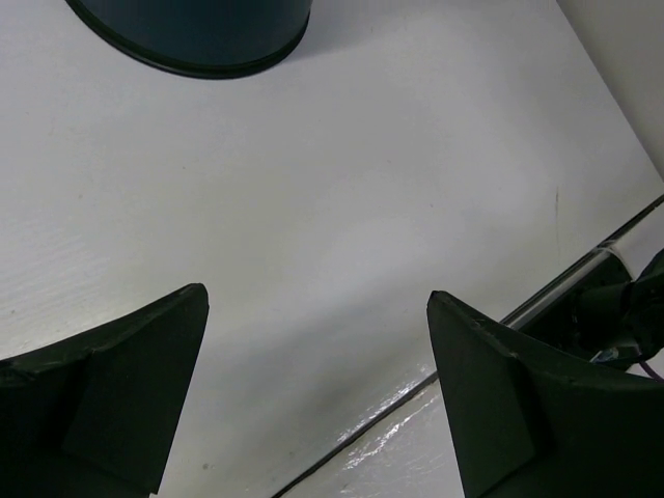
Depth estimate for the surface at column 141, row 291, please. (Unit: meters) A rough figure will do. About 0.30 m.
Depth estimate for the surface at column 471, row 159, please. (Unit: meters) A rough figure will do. About 0.45 m.
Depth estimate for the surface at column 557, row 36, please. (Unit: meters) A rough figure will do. About 0.58 m.
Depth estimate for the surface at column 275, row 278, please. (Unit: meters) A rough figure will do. About 0.34 m.
